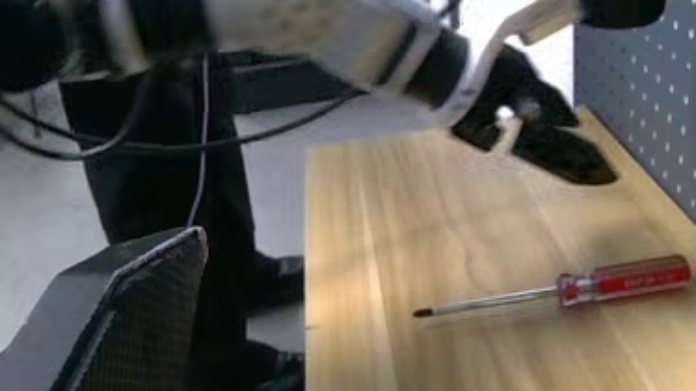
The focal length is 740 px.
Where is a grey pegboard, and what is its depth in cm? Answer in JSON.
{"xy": [691, 90], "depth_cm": 50.3}
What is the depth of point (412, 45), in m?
0.406
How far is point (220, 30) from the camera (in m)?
0.378
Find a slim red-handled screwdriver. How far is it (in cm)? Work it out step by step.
Location: (663, 274)
Opposite edges: (414, 315), (689, 269)
Size in the image = sqrt((689 - 414)**2 + (315 - 269)**2) = 279 px
Actual size ~ 17.3 cm
Depth = focal length * actual size / size in the image = 740 * 17.3 / 279 = 45.9 cm
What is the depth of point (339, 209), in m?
0.592
